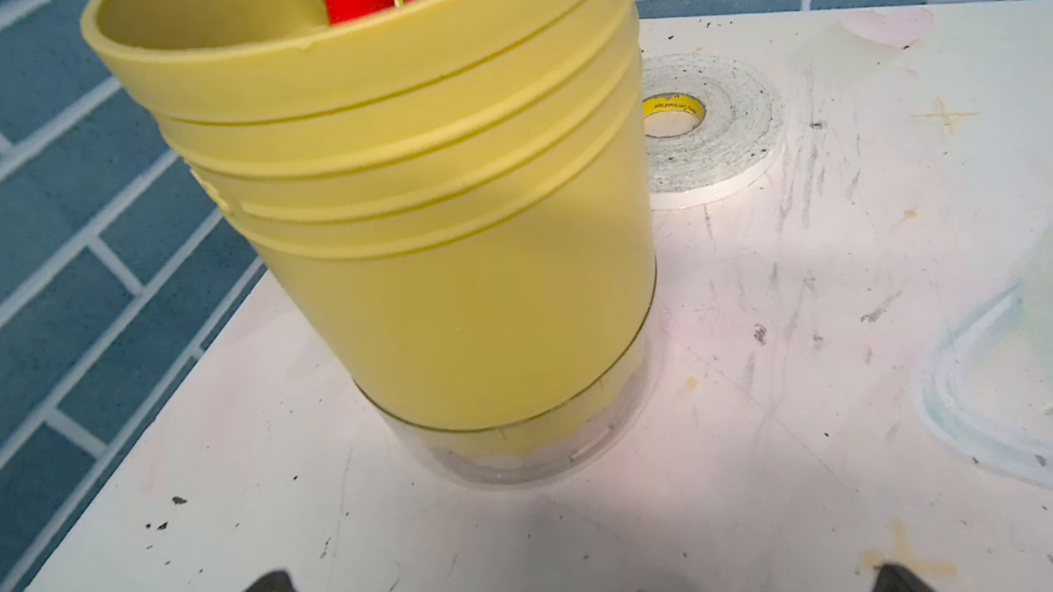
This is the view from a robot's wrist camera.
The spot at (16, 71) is 98mm above the table.
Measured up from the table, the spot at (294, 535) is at 0mm.
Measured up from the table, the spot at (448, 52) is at 145mm.
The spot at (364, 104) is 141mm above the table.
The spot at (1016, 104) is 0mm above the table.
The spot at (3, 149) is 78mm above the table.
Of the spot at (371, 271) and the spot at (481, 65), the spot at (371, 271) is lower.
